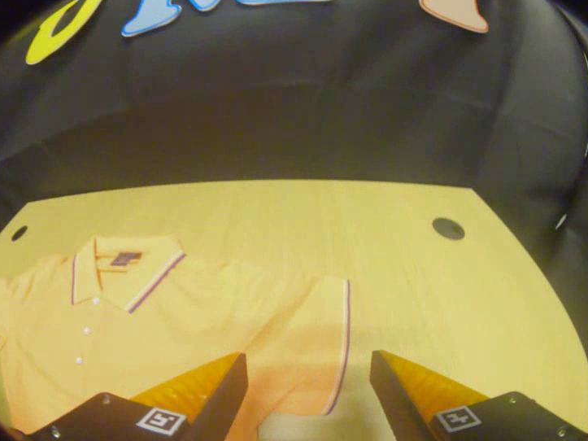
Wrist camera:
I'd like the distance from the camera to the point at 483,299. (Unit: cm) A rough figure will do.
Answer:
~23 cm
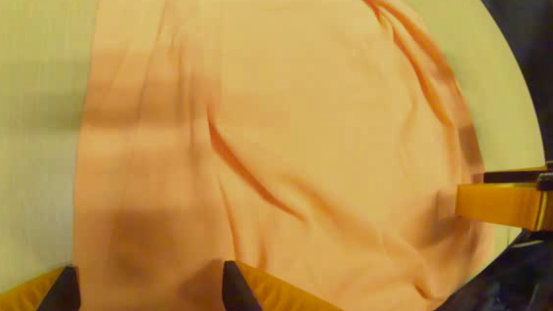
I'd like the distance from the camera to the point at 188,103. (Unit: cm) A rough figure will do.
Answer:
~17 cm
